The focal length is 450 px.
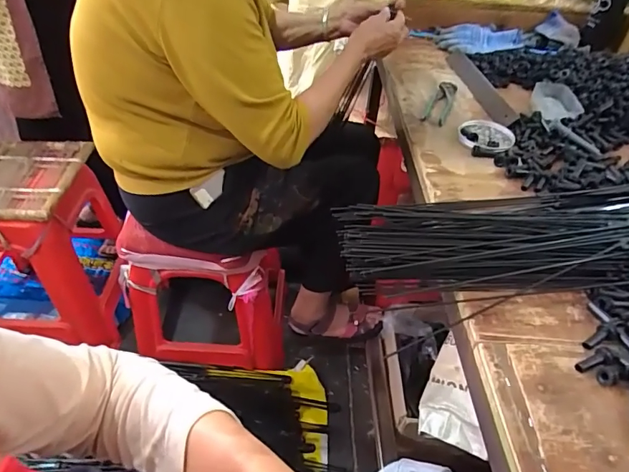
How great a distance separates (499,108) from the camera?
81.6 centimetres

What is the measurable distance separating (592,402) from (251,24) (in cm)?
61.5

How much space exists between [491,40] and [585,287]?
74.1 cm

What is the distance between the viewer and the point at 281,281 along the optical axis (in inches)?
52.24

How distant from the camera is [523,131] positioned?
0.763 metres

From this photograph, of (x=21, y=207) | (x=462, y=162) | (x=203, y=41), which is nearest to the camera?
(x=203, y=41)

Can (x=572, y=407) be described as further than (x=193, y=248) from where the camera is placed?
No

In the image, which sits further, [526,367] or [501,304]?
[501,304]

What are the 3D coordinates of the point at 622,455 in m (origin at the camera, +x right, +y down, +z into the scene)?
(0.263, 0.188, 0.384)

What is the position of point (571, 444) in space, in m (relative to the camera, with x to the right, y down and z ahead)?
(0.223, 0.181, 0.389)

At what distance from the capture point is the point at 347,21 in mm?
899

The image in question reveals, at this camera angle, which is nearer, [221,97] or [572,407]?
[572,407]

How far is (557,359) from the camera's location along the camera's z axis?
17.77 inches

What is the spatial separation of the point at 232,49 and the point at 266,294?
62.5 centimetres

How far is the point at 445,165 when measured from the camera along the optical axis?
0.698 m

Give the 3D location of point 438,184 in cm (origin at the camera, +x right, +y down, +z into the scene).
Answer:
(18.1, -7.6, 65.9)

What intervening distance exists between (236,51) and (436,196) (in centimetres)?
34.9

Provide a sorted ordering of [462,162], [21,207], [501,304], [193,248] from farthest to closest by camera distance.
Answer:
[21,207] > [193,248] > [462,162] > [501,304]

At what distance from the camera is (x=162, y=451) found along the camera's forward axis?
1.028ft

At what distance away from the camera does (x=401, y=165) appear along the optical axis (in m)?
1.179

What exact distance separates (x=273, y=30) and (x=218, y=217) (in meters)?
0.445

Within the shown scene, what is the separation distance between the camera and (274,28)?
38.08 inches

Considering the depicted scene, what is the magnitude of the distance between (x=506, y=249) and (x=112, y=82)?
2.034 ft
